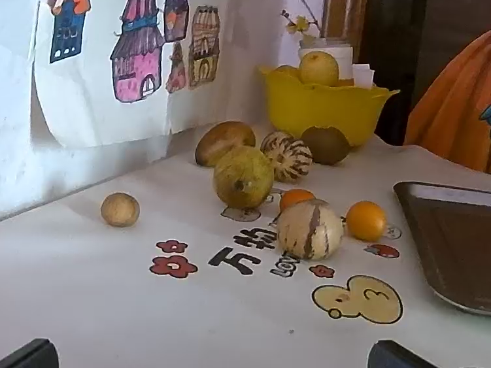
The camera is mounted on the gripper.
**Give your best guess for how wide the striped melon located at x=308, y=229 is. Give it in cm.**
4.7 cm

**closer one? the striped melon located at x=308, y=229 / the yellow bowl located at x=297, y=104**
The striped melon

